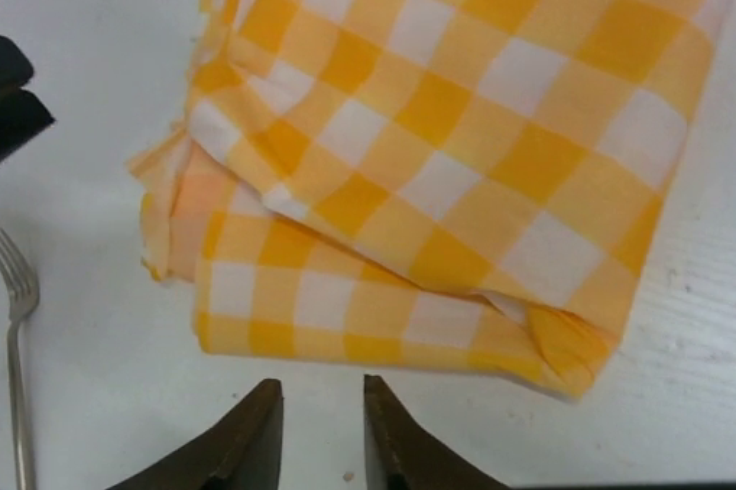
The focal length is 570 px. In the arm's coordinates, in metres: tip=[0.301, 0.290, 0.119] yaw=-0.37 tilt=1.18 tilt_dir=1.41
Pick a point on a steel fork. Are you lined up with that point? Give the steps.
Steel fork: pixel (19, 276)
Where the gripper would land if it went straight down: (434, 415)
Error right in the image ~ -0.262 m
Error up in the image ~ 0.099 m
Image right, in the arm's axes = (cos(yaw), sin(yaw)) = (cos(-0.37), sin(-0.37)) = (0.932, -0.362)
Image up, in the arm's axes = (-sin(yaw), cos(yaw)) = (0.362, 0.932)
Move = error right * image right + error up * image up = -0.262 * (0.932, -0.362) + 0.099 * (0.362, 0.932) = (-0.208, 0.187) m
New position = tip + move = (0.301, 0.290) + (-0.208, 0.187) = (0.093, 0.477) m
Length of the move = sqrt((-0.208)**2 + 0.187**2) = 0.280 m
Lined up (within 0.02 m)? 0.280 >= 0.02, so no
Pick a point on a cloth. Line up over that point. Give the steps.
Cloth: pixel (415, 171)
Where the gripper would land if it went straight down: (434, 415)
Error right in the image ~ 0.005 m (measured in the arm's xy plane; from this camera angle, the point appears left of the landing spot)
Error up in the image ~ 0.097 m
Image right, in the arm's axes = (cos(yaw), sin(yaw)) = (cos(-0.37), sin(-0.37)) = (0.932, -0.362)
Image up, in the arm's axes = (-sin(yaw), cos(yaw)) = (0.362, 0.932)
Move = error right * image right + error up * image up = 0.005 * (0.932, -0.362) + 0.097 * (0.362, 0.932) = (0.040, 0.089) m
New position = tip + move = (0.301, 0.290) + (0.040, 0.089) = (0.341, 0.379) m
Length of the move = sqrt(0.040**2 + 0.089**2) = 0.098 m
Lined up already (within 0.02 m)? 0.098 >= 0.02, so no
